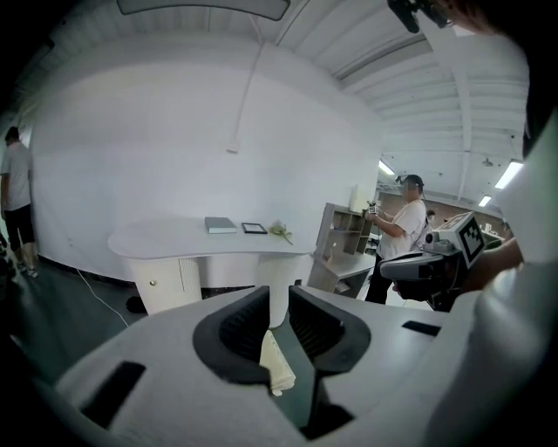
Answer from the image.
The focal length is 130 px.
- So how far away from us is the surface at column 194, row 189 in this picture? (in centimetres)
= 88.0
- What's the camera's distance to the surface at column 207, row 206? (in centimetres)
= 94.8
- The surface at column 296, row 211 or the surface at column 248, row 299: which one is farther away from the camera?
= surface at column 296, row 211
